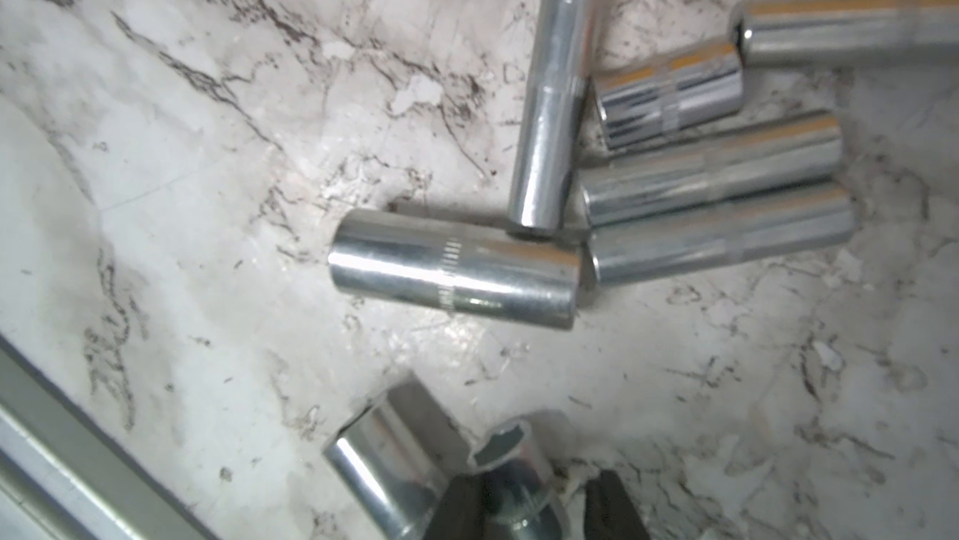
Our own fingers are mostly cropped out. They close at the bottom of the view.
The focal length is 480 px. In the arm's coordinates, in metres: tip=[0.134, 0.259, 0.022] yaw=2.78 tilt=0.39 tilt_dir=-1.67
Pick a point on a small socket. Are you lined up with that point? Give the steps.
Small socket: pixel (525, 485)
Where the gripper would land: (542, 503)
Gap right in the picture ≈ -0.003 m
Gap up in the picture ≈ 0.003 m
Picture right, in the arm's axes = (cos(yaw), sin(yaw)) = (cos(2.78), sin(2.78)) = (-0.935, 0.354)
Picture up, in the arm's axes = (-sin(yaw), cos(yaw)) = (-0.354, -0.935)
Move = gap right × picture right + gap up × picture up = -0.003 × (-0.935, 0.354) + 0.003 × (-0.354, -0.935) = (0.002, -0.004) m
New position = tip + move = (0.134, 0.259) + (0.002, -0.004) = (0.136, 0.255) m
Length of the move = √(0.002² + (-0.004)²) = 0.004 m
Lined up (within 0.02 m)? 0.004 < 0.02, so yes
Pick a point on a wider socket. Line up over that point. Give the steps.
Wider socket: pixel (379, 469)
Where the gripper would land: (542, 503)
Gap right in the picture ≈ -0.035 m
Gap up in the picture ≈ 0.003 m
Picture right, in the arm's axes = (cos(yaw), sin(yaw)) = (cos(2.78), sin(2.78)) = (-0.935, 0.354)
Picture up, in the arm's axes = (-sin(yaw), cos(yaw)) = (-0.354, -0.935)
Move = gap right × picture right + gap up × picture up = -0.035 × (-0.935, 0.354) + 0.003 × (-0.354, -0.935) = (0.032, -0.015) m
New position = tip + move = (0.134, 0.259) + (0.032, -0.015) = (0.166, 0.244) m
Length of the move = √(0.032² + (-0.015)²) = 0.035 m
Already lined up (within 0.02 m)? 0.035 ≥ 0.02, so no
